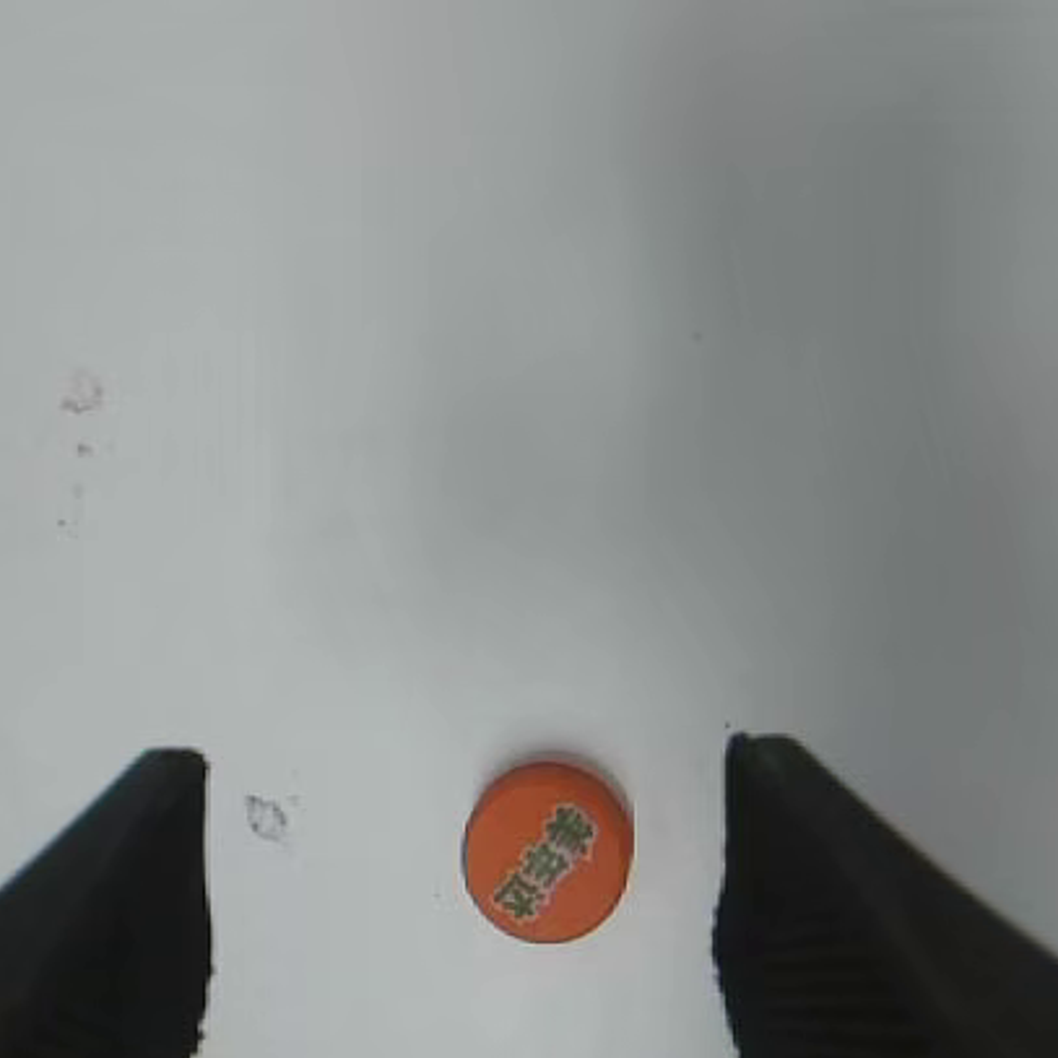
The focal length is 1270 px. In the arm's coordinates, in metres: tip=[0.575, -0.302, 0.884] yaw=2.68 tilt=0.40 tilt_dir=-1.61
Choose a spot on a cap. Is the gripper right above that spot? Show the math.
Cap: at (544, 848)
Going straight down, the gripper lands at: (553, 683)
Offset right in the image ≈ -0.001 m
Offset up in the image ≈ -0.026 m
Image right, in the arm's axes = (cos(yaw), sin(yaw)) = (cos(2.68), sin(2.68)) = (-0.895, 0.445)
Image up, in the arm's axes = (-sin(yaw), cos(yaw)) = (-0.445, -0.895)
Move = offset right × image right + offset up × image up = -0.001 × (-0.895, 0.445) + (-0.026) × (-0.445, -0.895) = (0.012, 0.023) m
Target = tip + move = (0.575, -0.302) + (0.012, 0.023) = (0.587, -0.279) m
Distance to move = √(0.012² + 0.023²) = 0.026 m
Lined up (within 0.02 m)? 0.026 ≥ 0.02, so no
